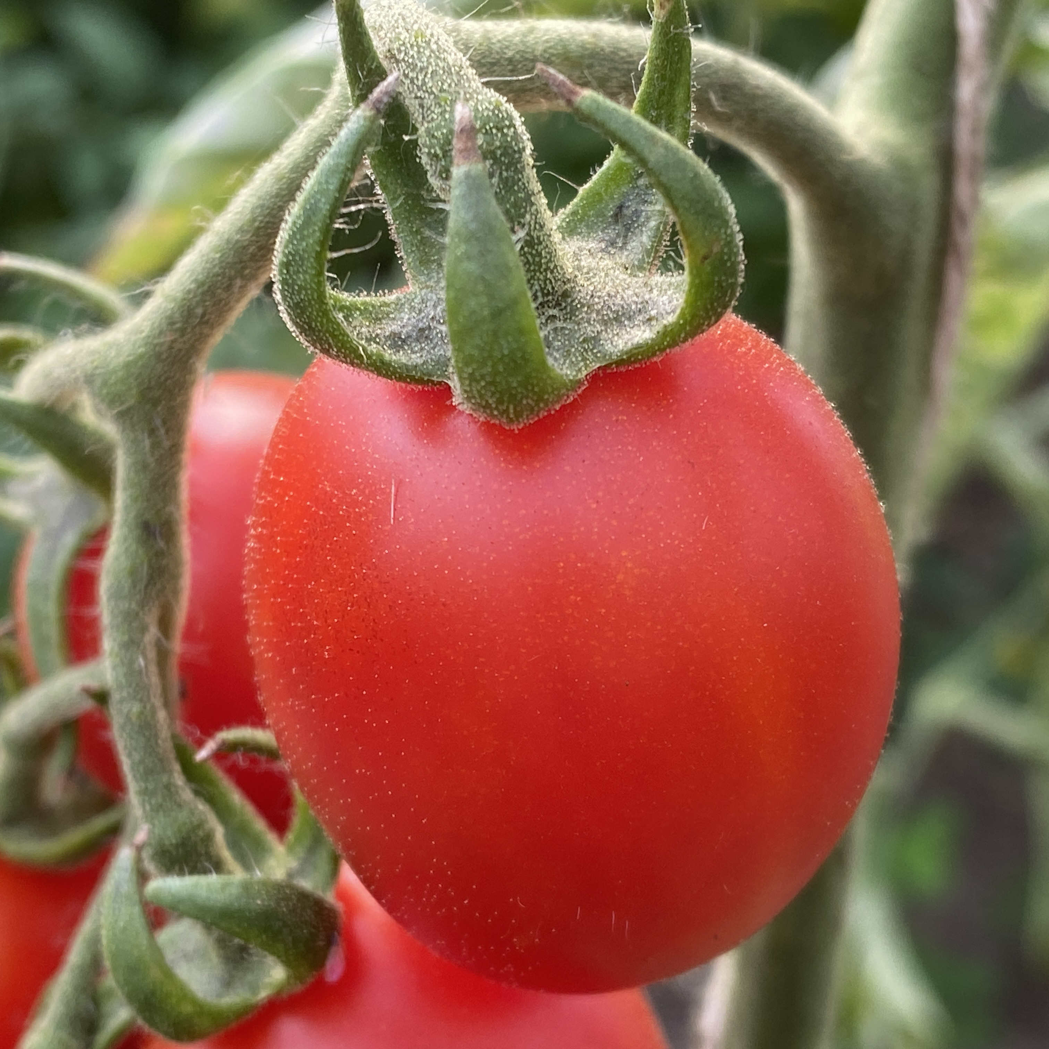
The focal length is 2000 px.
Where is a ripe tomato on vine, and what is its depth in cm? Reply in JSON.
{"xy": [576, 651], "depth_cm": 10.5}
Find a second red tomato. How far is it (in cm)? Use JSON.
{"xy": [213, 579], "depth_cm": 14.7}
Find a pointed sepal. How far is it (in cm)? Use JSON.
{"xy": [492, 300], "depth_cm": 10.2}
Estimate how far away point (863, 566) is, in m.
0.109
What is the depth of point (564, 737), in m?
0.106
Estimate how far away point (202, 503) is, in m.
0.149
